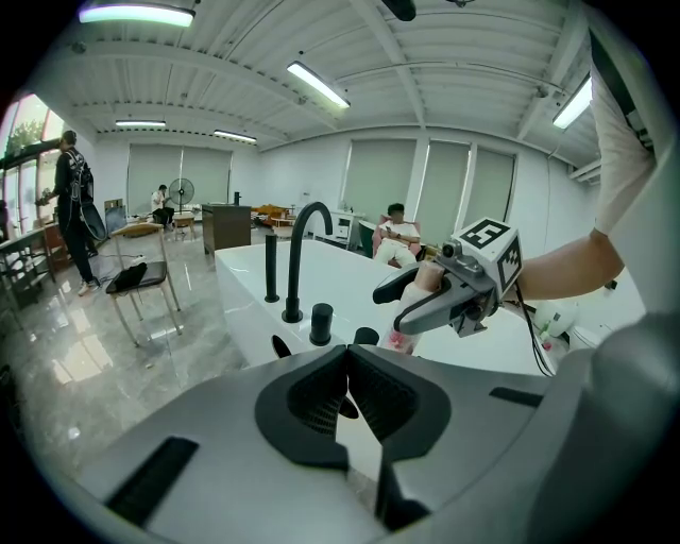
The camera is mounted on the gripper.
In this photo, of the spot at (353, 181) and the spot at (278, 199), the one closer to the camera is the spot at (353, 181).
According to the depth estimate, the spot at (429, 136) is 2.3 m from the camera.
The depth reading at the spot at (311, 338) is 0.3 m.
